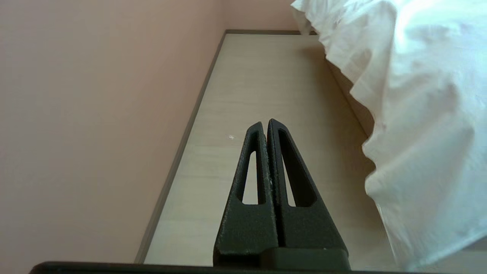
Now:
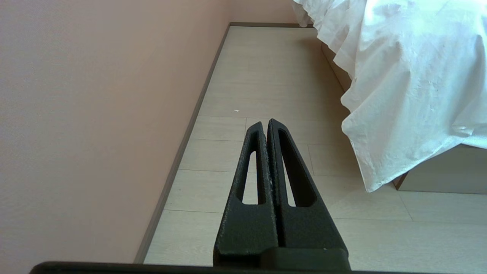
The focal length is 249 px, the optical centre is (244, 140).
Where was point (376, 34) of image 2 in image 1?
[414, 67]
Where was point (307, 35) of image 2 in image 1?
[309, 43]
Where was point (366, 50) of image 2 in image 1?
[400, 88]
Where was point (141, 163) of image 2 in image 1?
[99, 240]
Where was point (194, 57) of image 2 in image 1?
[182, 77]
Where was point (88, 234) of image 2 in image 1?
out of view
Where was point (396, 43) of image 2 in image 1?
[449, 85]
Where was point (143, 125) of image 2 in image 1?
[101, 189]
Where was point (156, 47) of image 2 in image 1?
[122, 81]
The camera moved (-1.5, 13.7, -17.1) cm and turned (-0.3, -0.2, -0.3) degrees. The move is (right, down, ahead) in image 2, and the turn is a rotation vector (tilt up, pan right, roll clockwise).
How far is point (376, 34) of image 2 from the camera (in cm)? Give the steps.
Same point in image 1: (414, 67)
Lens distortion: small
Without the rotation = (414, 67) rotated by (0.3, 0.2, 0.3) degrees = (416, 66)
Disparity in x = 416 - 376 = 40 px
Pixels from centre = 416 - 244 = 172 px
Depth = (focal length * move right - pixels from centre * move ahead) / disparity = (249 * (-1.5) - 172 * (-17.1)) / 40 = (-373.5 - (-2941.2)) / 40 = 2567.7 / 40 = 64.2 cm
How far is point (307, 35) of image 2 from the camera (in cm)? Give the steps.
Same point in image 1: (309, 43)
Lens distortion: small
Without the rotation = (309, 43) rotated by (0.3, 0.2, 0.3) degrees = (311, 42)
Disparity in y = 42 - 35 = 7 px, too small to triangulate
Depth by eye ~ 236.3 cm
